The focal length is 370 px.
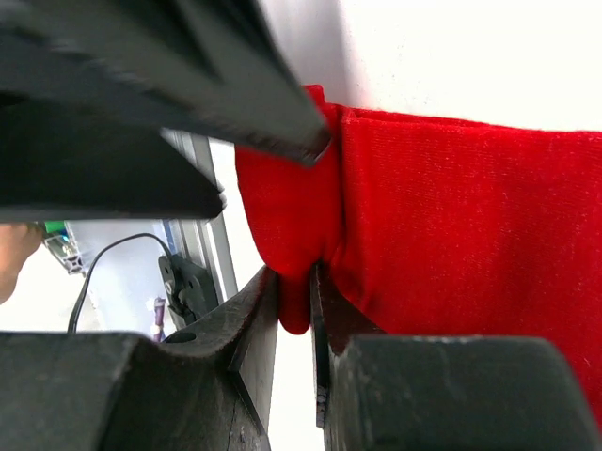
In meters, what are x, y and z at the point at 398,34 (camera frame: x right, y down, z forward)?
(0.026, -0.054, 0.105)

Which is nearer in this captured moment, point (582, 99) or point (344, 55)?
point (582, 99)

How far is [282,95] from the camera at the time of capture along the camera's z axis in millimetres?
91

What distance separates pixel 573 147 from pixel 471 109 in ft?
0.087

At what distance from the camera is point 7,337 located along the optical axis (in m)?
0.034

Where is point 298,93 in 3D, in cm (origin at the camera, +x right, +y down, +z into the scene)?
(-0.3, -3.4, 9.6)

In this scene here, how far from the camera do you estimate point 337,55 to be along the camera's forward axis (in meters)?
0.123

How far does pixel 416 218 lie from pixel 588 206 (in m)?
0.041

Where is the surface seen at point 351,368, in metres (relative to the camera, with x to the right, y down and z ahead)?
(0.004, 0.014, 0.035)

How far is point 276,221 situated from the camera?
0.410 feet

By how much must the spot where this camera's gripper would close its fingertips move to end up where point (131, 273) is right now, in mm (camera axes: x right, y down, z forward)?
(-191, 37, 257)

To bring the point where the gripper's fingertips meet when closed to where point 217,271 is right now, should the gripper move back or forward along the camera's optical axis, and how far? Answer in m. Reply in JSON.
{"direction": "forward", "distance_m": 0.090}

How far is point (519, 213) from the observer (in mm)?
90

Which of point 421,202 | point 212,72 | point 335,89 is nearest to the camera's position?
point 212,72

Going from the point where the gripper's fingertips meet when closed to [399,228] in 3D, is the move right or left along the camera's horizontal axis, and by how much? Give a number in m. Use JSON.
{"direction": "right", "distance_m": 0.033}

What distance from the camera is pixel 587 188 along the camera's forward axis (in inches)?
3.10

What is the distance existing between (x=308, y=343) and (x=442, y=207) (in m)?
0.117

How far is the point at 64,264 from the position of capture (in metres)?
0.629

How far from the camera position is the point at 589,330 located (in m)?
0.087

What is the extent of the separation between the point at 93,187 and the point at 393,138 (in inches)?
3.64

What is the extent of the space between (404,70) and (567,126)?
45 mm

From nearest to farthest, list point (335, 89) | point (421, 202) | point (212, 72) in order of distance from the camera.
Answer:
point (212, 72), point (421, 202), point (335, 89)

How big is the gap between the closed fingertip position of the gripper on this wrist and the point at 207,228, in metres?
0.100

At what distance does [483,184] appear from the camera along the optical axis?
0.093 meters

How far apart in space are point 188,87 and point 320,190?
59mm

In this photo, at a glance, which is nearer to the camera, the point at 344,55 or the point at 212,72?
the point at 212,72

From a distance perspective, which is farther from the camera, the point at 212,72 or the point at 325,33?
the point at 325,33
